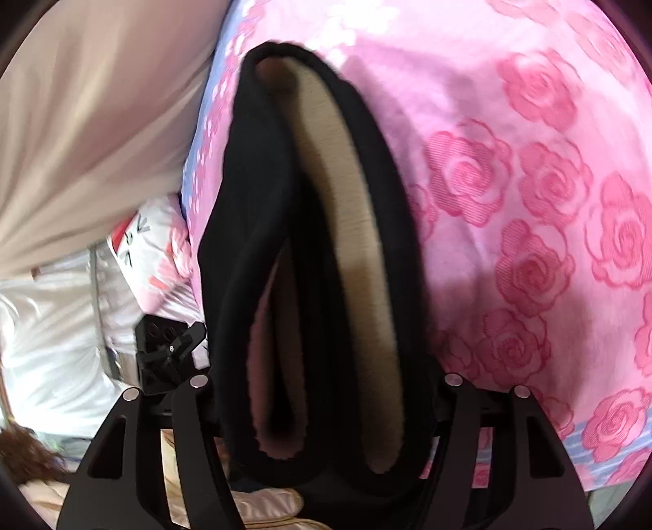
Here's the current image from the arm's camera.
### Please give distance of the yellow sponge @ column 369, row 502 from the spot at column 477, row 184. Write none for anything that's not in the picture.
none

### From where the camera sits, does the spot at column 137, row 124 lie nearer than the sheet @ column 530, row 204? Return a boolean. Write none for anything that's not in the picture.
false

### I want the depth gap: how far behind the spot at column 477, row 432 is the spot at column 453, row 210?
Relative to the camera, the spot at column 453, row 210 is deeper than the spot at column 477, row 432 by 4.6 centimeters.

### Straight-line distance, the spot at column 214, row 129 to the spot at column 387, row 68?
The actual distance between the spot at column 214, row 129 and the spot at column 387, row 68 is close to 39.6 centimeters.

